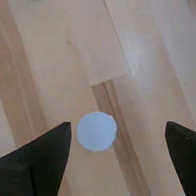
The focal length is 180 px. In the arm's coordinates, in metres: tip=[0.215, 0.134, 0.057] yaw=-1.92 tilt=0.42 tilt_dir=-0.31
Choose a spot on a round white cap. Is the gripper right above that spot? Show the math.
Round white cap: pixel (96, 130)
Where the gripper would land: (118, 127)
Gap right in the picture ≈ -0.014 m
Gap up in the picture ≈ -0.002 m
Picture right, in the arm's axes = (cos(yaw), sin(yaw)) = (cos(-1.92), sin(-1.92)) = (-0.342, -0.940)
Picture up, in the arm's axes = (-sin(yaw), cos(yaw)) = (0.940, -0.342)
Move = gap right × picture right + gap up × picture up = -0.014 × (-0.342, -0.940) + (-0.002) × (0.940, -0.342) = (0.003, 0.014) m
New position = tip + move = (0.215, 0.134) + (0.003, 0.014) = (0.218, 0.148) m
Length of the move = √(0.003² + 0.014²) = 0.014 m
Lined up (within 0.02 m)? 0.014 < 0.02, so yes
